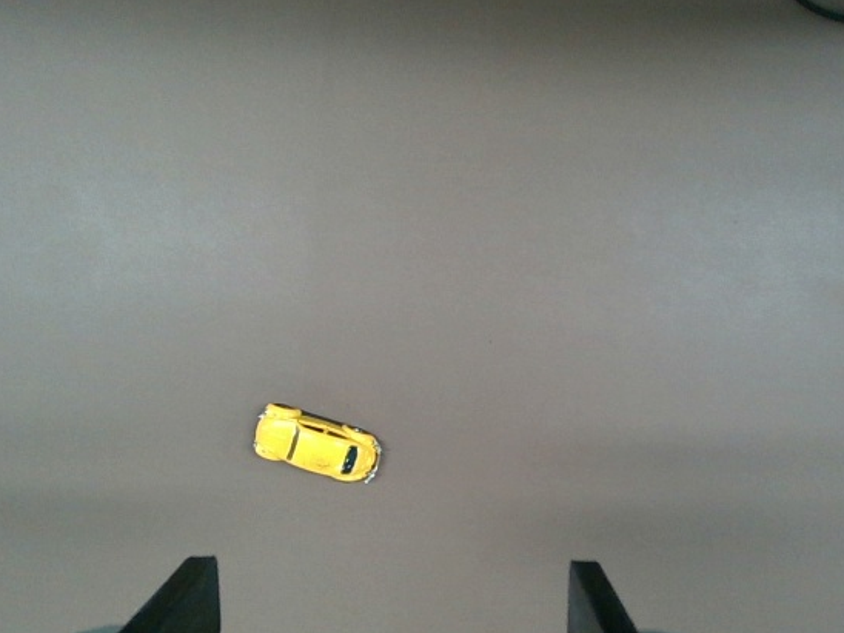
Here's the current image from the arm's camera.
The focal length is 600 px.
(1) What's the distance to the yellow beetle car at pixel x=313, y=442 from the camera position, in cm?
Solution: It's about 50.0 centimetres away.
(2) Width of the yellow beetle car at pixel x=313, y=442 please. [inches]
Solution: I'd say 1.8 inches.
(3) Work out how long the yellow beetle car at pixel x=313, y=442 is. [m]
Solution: 0.106 metres or so.
